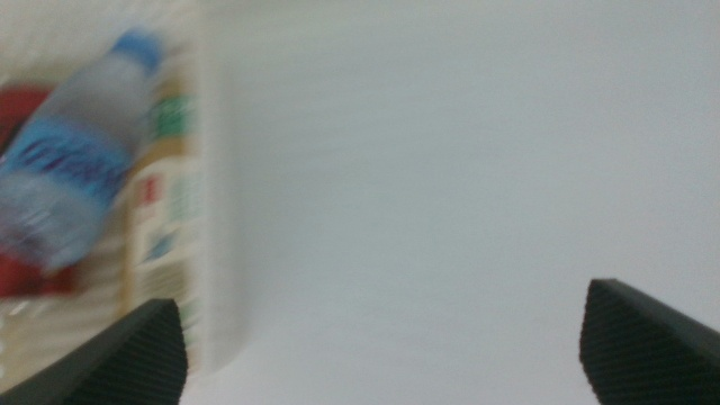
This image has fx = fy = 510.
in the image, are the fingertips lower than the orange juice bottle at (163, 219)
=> Yes.
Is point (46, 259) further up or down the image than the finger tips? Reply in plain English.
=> In the image, point (46, 259) appears further up.
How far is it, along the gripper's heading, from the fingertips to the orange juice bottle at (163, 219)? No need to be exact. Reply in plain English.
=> About 9 inches along the axis.
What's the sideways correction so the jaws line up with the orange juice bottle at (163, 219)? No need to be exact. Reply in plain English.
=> 5 inches to the left, approximately.
